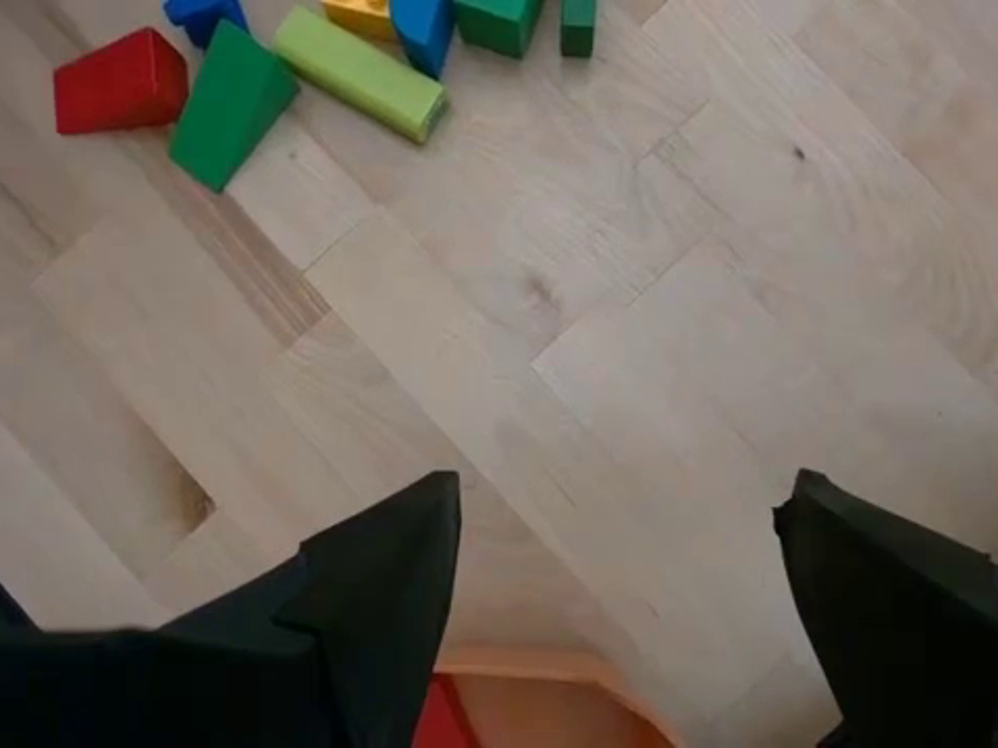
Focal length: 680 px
[request] Which horizontal direction does the red block near <123, 86> take toward the long blue block near <427, 30> in this image, right or left? Format: JSON
[reply] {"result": "right"}
[request] Is the red block near <123, 86> sitting left or right of the long green block near <325, 52> in the photo? Format: JSON
[reply] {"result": "left"}
[request] Picture the gripper moving 0.1 metres forward the way it points: would its fingertips end up short of the red block near <123, 86>? Format: JSON
[reply] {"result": true}
